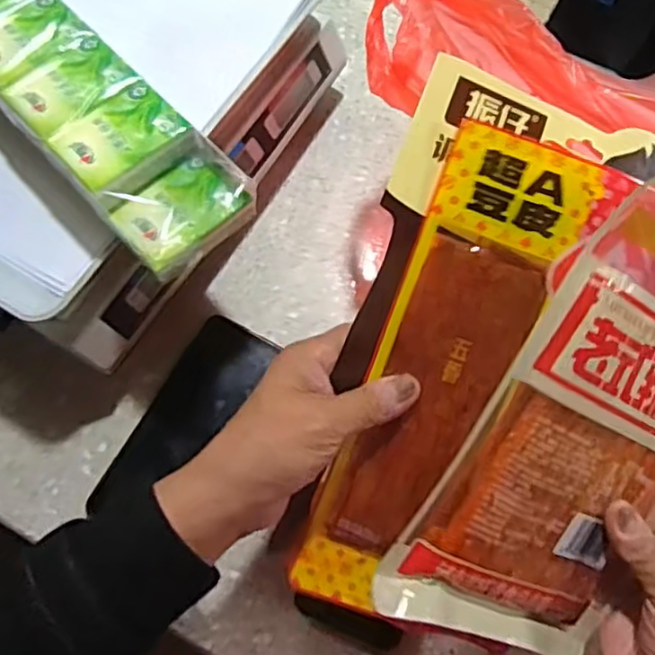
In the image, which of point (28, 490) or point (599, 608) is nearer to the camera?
point (599, 608)

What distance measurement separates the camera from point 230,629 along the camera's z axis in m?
0.508

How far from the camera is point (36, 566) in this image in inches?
14.32

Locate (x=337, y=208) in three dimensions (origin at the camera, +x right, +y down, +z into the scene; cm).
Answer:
(1.0, -10.9, 59.7)

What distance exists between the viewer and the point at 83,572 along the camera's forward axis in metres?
0.370

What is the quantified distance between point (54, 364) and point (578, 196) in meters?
0.426

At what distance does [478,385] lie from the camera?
35.1cm

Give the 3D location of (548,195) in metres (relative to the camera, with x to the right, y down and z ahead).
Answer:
(0.110, -0.066, 0.320)

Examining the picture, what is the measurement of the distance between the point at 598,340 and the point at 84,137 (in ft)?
1.051

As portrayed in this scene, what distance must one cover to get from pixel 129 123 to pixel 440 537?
29.8cm

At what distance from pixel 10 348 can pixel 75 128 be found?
0.210m

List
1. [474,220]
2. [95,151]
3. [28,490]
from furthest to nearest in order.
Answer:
[28,490]
[95,151]
[474,220]

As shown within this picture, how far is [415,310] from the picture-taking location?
348mm

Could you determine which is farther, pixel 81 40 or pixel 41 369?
pixel 41 369

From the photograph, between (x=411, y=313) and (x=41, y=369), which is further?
(x=41, y=369)

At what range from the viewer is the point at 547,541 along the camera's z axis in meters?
0.376

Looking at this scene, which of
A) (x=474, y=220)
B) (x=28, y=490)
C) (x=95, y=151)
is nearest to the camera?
(x=474, y=220)

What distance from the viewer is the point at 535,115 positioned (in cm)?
33.7

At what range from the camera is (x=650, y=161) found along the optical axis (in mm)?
359

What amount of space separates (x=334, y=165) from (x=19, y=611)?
39.8 cm

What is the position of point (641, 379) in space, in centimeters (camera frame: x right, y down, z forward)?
(16.7, 2.6, 35.4)

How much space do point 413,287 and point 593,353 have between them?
0.311 ft

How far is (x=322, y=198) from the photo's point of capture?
595 millimetres
